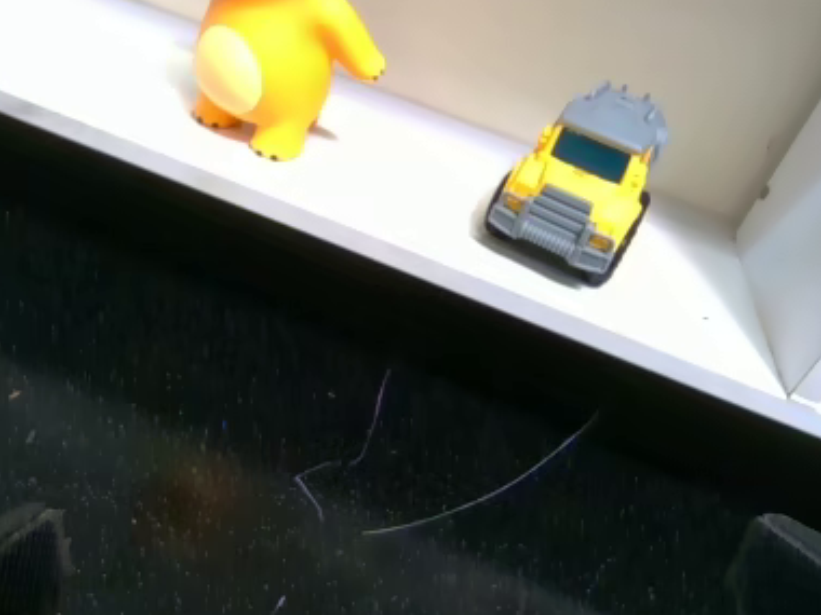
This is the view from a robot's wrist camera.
Which image half, left or right, should the arm drop a lid in so it shares a side with the yellow truck seen at (580, 178)? Right.
Suppose the orange duck seen at (271, 52) gets packed so it sits right over the yellow truck seen at (580, 178). In the photo, does the orange duck seen at (271, 52) move right or left? Right.
If the image were rotated a full 360 degrees, which side would the orange duck seen at (271, 52) be on, right or left? Left.
